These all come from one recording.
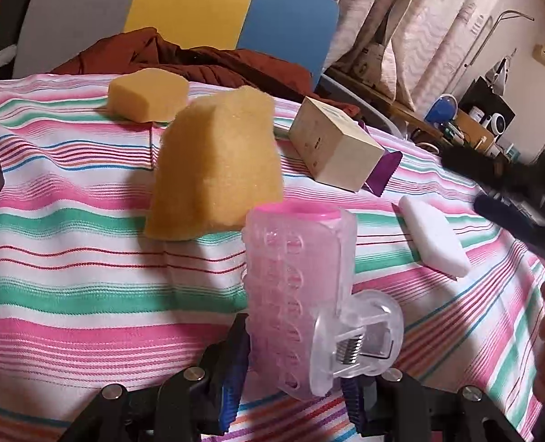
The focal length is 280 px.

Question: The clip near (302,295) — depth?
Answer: 7.7 cm

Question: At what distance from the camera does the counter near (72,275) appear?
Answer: 9.7 cm

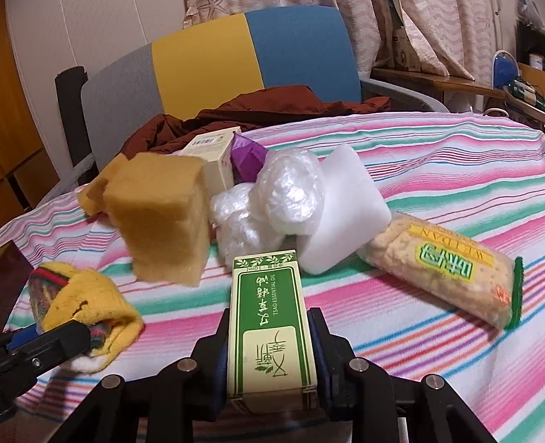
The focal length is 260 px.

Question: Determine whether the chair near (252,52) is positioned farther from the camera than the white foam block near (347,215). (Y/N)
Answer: Y

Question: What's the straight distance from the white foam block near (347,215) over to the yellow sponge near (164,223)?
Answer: 9.5 cm

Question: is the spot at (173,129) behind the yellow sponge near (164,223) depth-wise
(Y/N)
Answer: Y

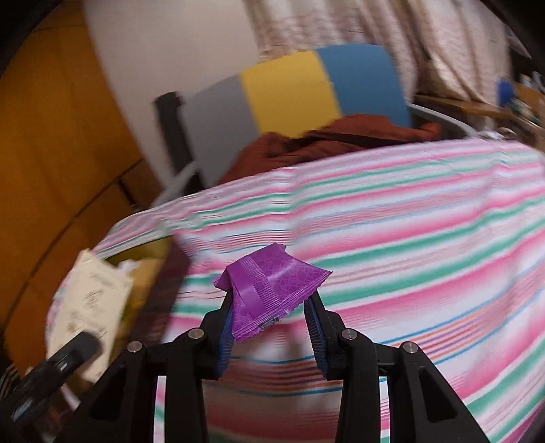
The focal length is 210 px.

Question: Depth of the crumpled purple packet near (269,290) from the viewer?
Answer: 10.0 cm

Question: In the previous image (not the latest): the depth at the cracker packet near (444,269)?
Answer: 10.8 cm

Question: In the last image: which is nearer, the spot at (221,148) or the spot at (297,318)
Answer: the spot at (297,318)

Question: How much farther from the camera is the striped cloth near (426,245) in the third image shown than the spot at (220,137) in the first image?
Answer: 7.8 cm

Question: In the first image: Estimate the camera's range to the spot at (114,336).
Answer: 8.8 cm

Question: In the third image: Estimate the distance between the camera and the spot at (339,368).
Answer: 6.2 cm

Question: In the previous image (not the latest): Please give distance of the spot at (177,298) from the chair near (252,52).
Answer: 92.1 cm

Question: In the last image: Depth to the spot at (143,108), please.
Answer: 100.4 cm

